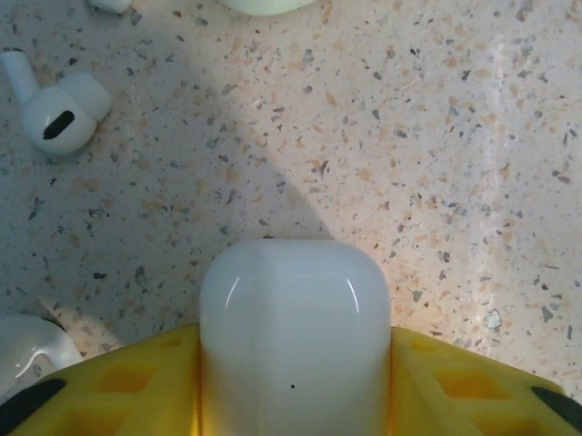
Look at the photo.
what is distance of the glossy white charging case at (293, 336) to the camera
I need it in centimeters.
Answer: 7.2
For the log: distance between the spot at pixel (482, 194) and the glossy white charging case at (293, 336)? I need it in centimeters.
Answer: 6.1
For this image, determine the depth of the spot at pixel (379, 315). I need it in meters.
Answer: 0.075
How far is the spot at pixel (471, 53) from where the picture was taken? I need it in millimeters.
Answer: 90
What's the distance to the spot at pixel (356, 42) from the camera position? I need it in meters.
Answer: 0.092
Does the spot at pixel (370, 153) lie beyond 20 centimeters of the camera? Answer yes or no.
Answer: No.
